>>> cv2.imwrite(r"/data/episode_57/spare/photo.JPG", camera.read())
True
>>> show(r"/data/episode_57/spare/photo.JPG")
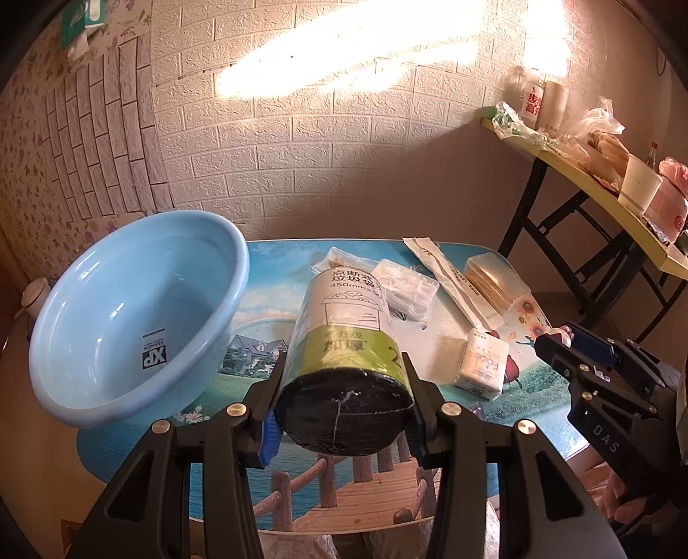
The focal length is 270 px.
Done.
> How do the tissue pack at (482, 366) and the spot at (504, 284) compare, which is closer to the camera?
tissue pack at (482, 366)
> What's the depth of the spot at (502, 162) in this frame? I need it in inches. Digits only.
24.5
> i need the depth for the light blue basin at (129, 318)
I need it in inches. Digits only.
9.9
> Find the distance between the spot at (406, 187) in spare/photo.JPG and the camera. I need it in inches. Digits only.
27.5
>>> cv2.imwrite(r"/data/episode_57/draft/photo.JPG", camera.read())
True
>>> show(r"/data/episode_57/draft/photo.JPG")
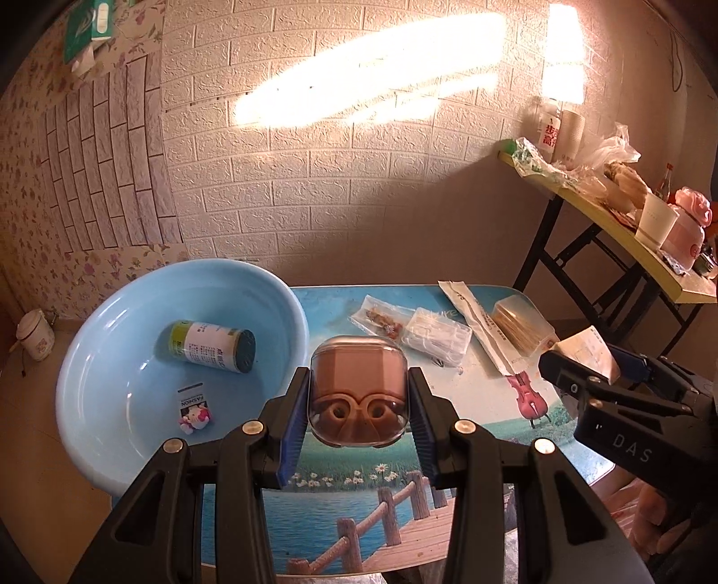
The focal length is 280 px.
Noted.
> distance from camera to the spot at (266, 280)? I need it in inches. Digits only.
10.1
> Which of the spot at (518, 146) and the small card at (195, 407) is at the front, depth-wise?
small card at (195, 407)
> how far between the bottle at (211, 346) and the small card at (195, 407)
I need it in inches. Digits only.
2.7
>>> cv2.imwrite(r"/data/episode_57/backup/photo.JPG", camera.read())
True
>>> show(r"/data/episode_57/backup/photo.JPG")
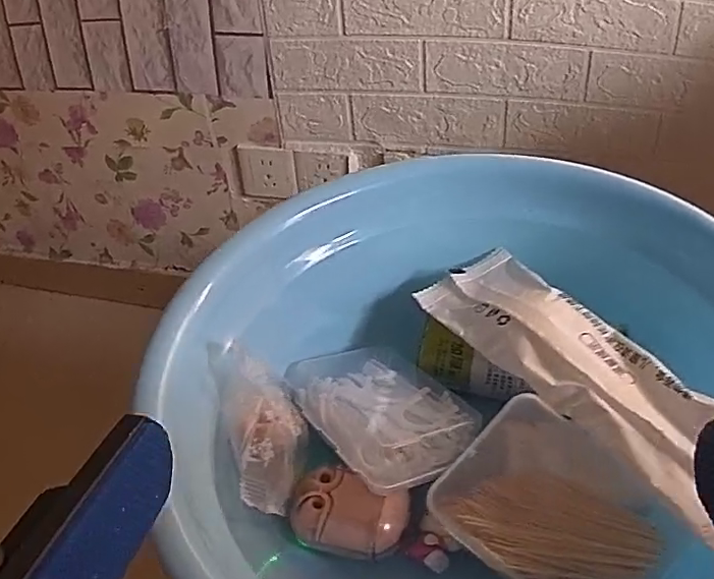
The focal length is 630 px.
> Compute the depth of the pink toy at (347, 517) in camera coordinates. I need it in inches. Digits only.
9.4
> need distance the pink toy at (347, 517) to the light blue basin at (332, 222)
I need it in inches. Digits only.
5.1
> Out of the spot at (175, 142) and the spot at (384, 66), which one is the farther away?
spot at (175, 142)
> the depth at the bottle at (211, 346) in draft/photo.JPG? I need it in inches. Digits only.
9.8
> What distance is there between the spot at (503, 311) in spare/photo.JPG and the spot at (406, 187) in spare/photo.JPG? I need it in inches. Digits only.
20.4
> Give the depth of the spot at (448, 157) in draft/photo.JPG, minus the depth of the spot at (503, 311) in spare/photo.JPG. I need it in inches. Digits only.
12.7
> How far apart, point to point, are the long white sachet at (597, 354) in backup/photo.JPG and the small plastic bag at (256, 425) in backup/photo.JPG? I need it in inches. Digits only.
5.4
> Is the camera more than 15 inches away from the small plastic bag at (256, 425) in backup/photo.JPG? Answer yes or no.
no
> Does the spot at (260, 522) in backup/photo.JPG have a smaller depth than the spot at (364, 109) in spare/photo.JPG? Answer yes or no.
yes
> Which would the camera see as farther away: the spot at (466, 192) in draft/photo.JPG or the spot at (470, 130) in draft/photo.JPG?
spot at (466, 192) in draft/photo.JPG
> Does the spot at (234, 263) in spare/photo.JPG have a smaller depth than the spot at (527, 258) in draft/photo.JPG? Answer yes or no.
yes
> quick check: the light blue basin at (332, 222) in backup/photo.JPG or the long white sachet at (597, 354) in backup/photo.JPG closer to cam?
long white sachet
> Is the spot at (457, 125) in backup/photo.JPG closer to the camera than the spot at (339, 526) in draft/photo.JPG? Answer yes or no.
no
